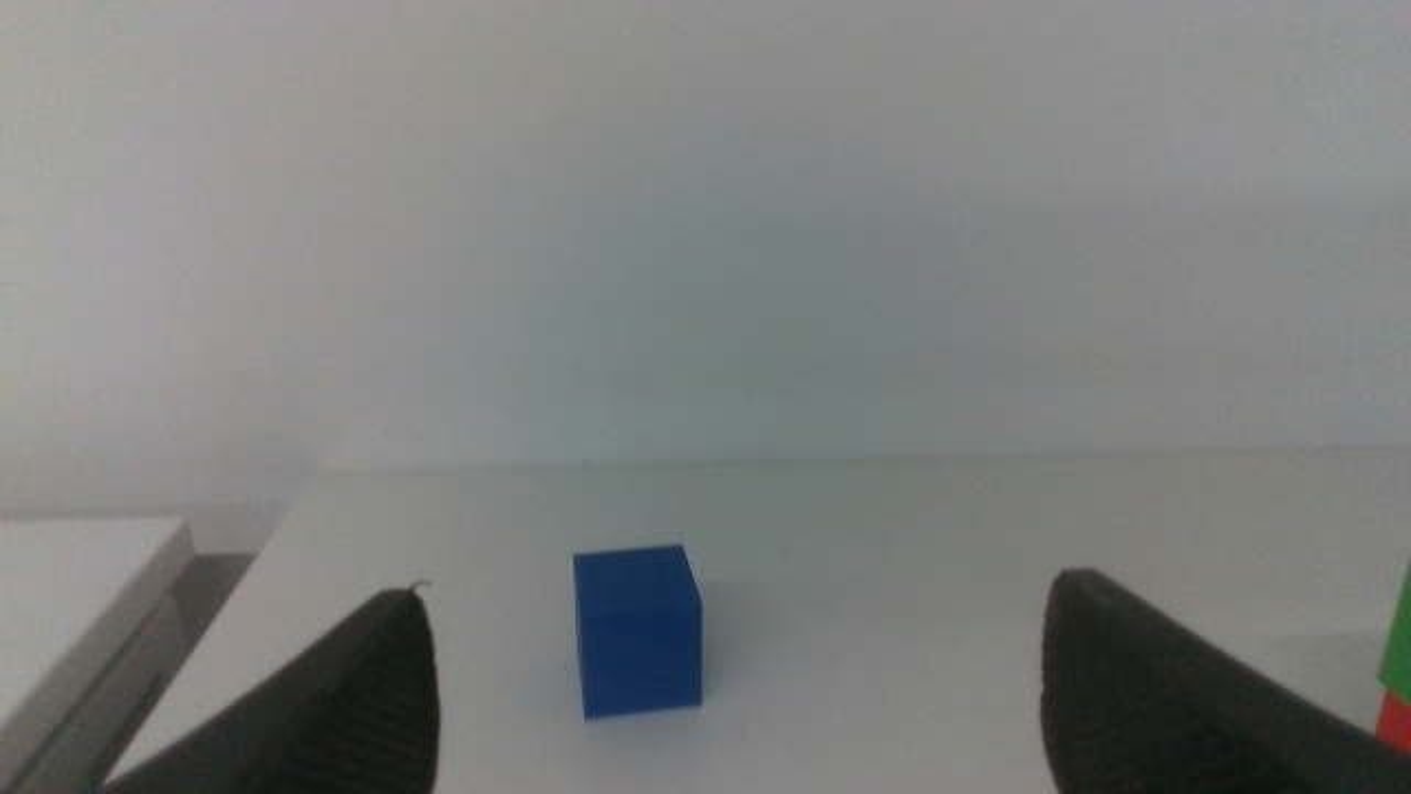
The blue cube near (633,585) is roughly 0.049 m across.
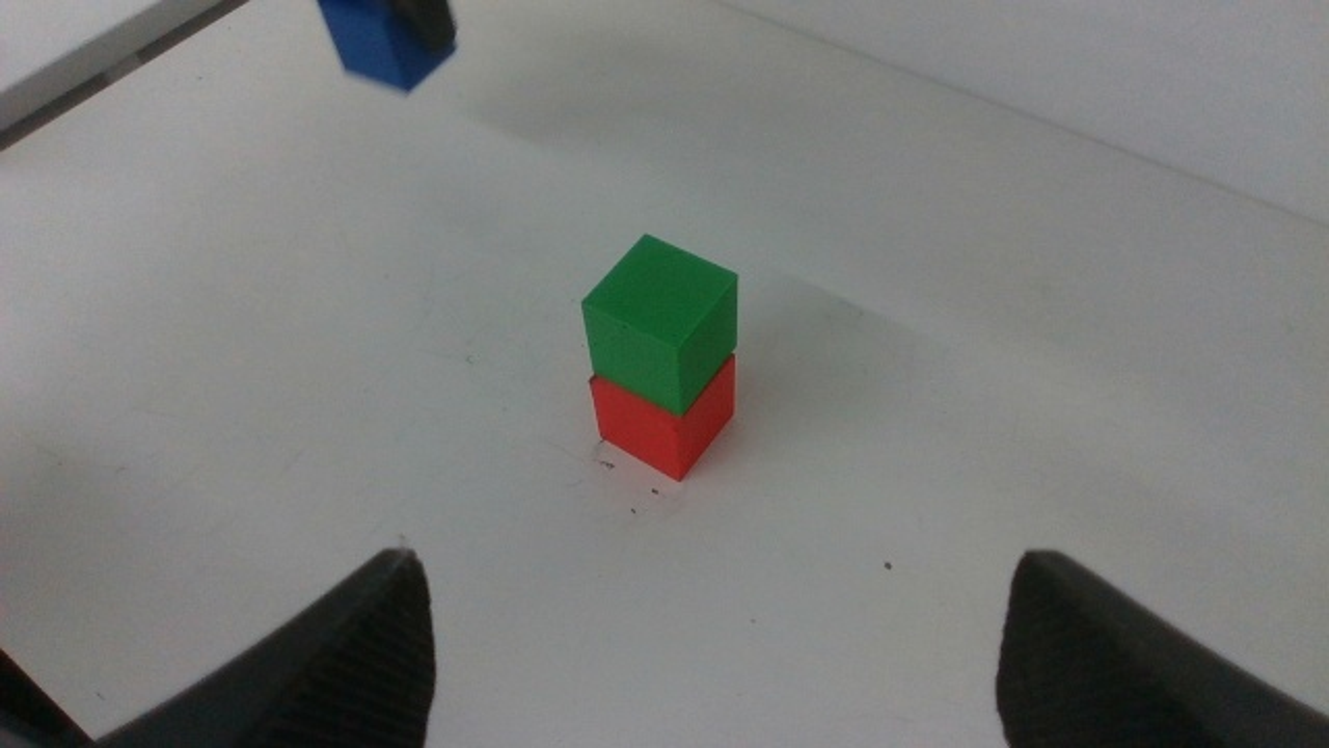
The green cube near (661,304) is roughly 0.068 m across.
